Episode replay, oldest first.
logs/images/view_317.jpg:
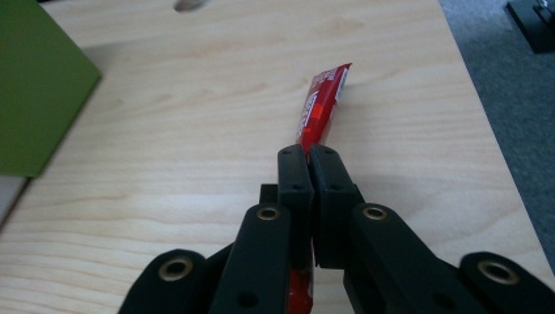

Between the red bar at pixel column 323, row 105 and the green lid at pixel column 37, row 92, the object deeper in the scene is the green lid.
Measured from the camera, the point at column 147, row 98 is 24.9 centimetres away.
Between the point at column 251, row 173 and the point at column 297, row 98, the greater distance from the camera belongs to the point at column 297, row 98.
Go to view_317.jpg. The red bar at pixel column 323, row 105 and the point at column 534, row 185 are 83.4 centimetres apart.
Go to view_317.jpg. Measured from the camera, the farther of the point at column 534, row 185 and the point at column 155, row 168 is the point at column 534, row 185.
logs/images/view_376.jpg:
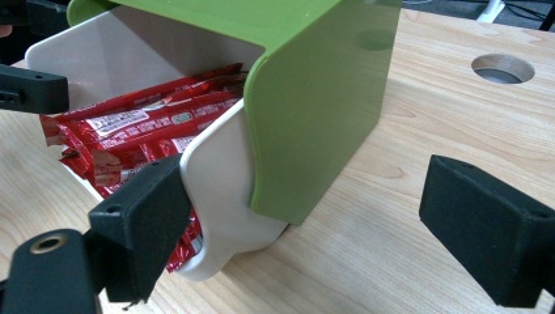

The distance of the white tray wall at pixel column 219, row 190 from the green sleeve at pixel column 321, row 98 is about 6.9 centimetres.
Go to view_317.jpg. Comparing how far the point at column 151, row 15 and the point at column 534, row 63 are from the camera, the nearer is the point at column 151, row 15.
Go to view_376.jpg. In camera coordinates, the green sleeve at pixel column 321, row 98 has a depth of 13.7 centimetres.
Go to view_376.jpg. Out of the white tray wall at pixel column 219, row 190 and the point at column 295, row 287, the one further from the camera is the point at column 295, row 287.
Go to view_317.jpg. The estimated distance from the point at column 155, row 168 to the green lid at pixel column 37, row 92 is 11.9 centimetres.
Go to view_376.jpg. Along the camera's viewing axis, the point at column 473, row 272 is 7.4 centimetres out.
